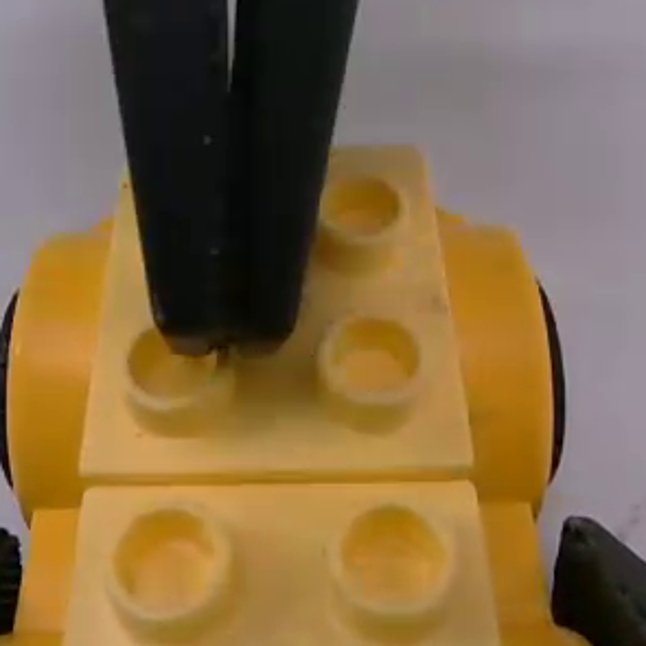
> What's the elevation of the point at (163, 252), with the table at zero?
Its height is 5.6 cm.
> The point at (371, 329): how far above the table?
It's 4.0 cm up.
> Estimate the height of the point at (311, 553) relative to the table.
Its height is 3.9 cm.
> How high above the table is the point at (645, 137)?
It's 0.0 cm up.
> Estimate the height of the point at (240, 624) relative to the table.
Its height is 3.9 cm.
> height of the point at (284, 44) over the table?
Its height is 6.9 cm.
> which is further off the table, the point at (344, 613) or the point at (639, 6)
The point at (344, 613) is higher.
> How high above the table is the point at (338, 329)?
It's 4.2 cm up.
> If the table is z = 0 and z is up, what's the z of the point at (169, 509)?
Its height is 4.1 cm.
